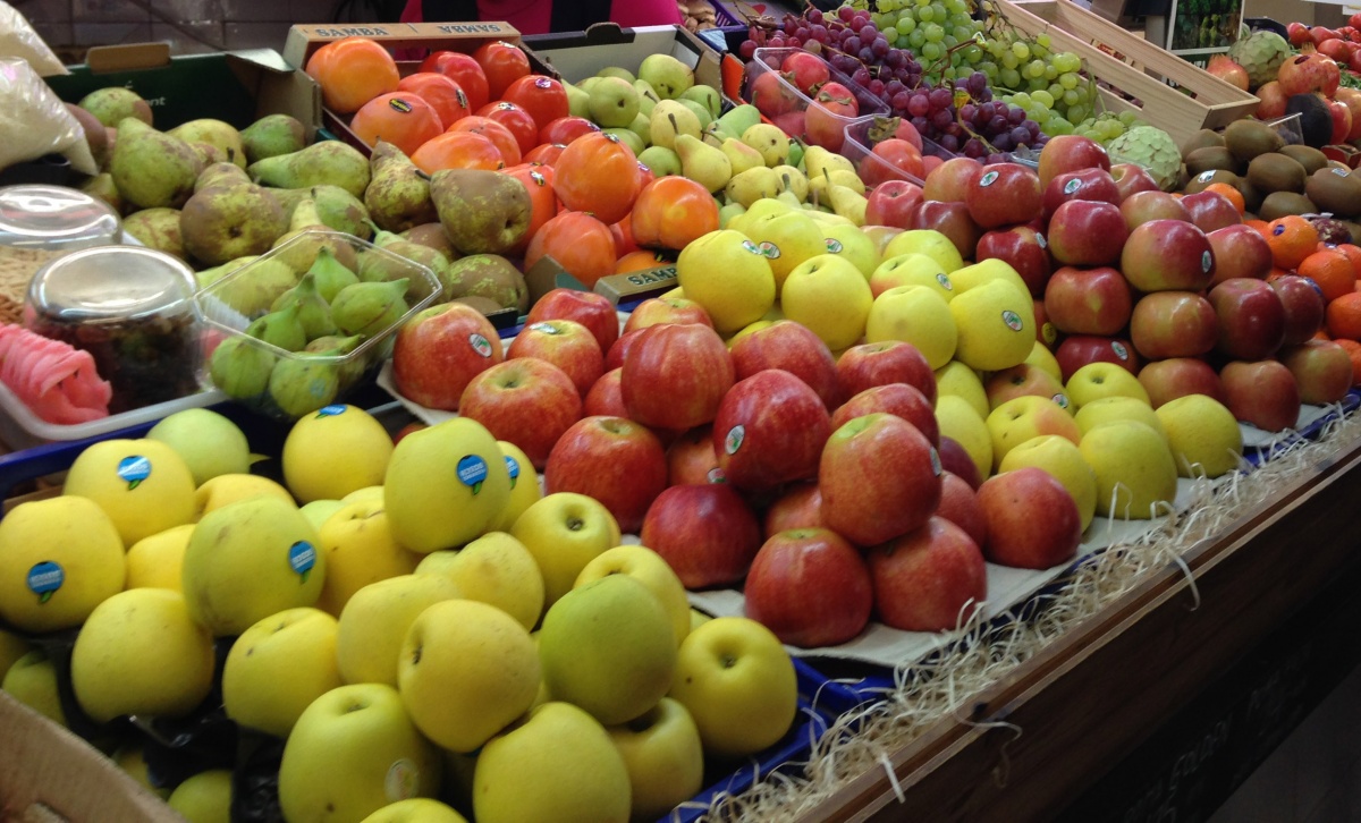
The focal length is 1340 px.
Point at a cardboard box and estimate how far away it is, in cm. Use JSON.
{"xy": [197, 83], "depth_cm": 133.1}
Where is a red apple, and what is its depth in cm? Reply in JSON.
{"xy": [878, 478], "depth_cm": 71.6}
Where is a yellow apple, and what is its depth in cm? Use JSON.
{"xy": [465, 672], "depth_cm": 57.8}
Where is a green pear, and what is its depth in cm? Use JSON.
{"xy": [314, 169], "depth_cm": 115.9}
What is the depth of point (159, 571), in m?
0.71
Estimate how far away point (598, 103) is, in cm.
145.0
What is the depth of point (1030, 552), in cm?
78.6
